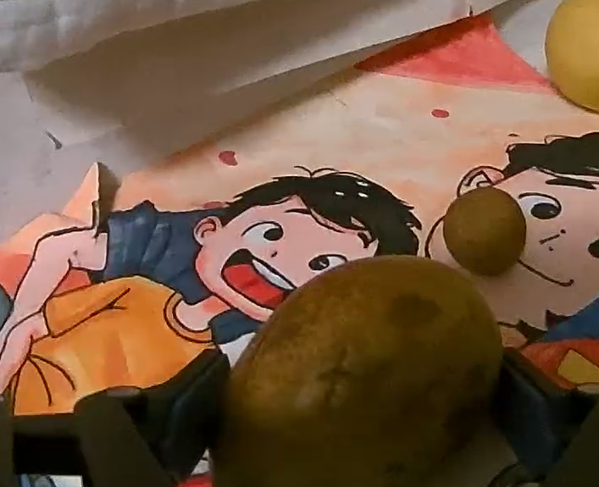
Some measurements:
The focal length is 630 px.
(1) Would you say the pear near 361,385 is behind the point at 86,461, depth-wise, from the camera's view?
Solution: Yes
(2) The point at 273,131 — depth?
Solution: 26.6 cm.
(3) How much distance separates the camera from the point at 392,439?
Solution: It's roughly 12.1 cm from the lens.
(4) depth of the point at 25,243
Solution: Close to 23.9 cm.
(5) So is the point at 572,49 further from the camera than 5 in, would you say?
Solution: Yes
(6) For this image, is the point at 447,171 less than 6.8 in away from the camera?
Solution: No
